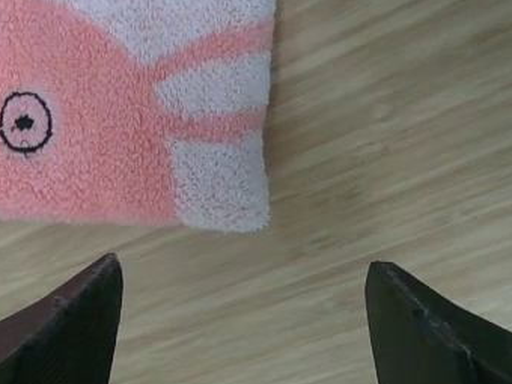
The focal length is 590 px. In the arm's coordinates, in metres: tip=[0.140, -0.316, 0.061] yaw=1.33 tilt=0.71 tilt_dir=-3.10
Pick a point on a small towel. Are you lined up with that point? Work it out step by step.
Small towel: at (27, 24)
Going straight down, the gripper lands at: (285, 230)
Error right in the image ≈ -0.079 m
Error up in the image ≈ 0.066 m
Image right, in the arm's axes = (cos(yaw), sin(yaw)) = (cos(1.33), sin(1.33)) = (0.238, 0.971)
Image up, in the arm's axes = (-sin(yaw), cos(yaw)) = (-0.971, 0.238)
Move = error right × image right + error up × image up = -0.079 × (0.238, 0.971) + 0.066 × (-0.971, 0.238) = (-0.083, -0.061) m
New position = tip + move = (0.140, -0.316) + (-0.083, -0.061) = (0.057, -0.377) m
Length of the move = √((-0.083)² + (-0.061)²) = 0.103 m
Lined up (within 0.02 m)? 0.103 ≥ 0.02, so no
